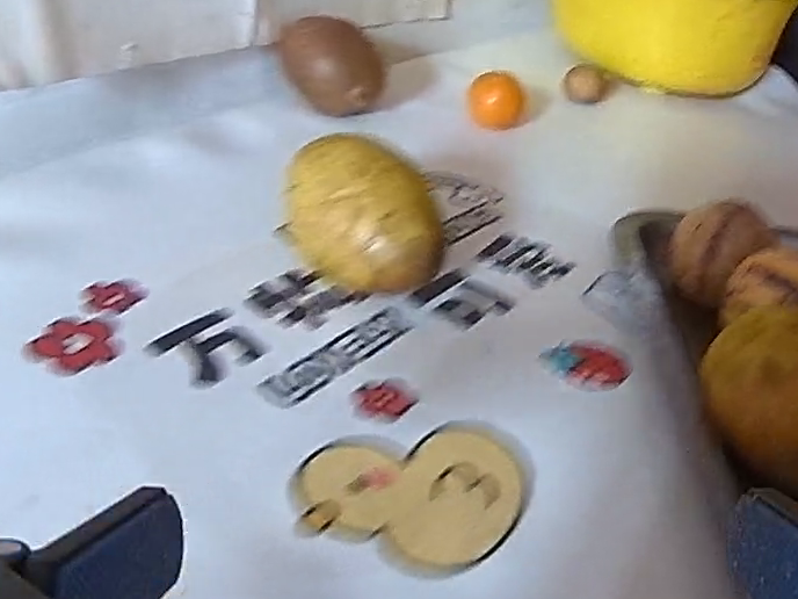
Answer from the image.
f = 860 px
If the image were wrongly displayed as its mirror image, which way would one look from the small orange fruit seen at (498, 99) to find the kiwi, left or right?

right

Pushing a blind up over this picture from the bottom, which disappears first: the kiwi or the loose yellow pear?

the loose yellow pear

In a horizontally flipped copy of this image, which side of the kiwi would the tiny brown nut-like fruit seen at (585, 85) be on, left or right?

left

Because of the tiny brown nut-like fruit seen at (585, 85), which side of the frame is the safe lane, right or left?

left

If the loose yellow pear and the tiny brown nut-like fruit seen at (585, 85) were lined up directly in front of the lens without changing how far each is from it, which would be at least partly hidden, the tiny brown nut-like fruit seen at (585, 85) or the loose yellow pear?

the tiny brown nut-like fruit

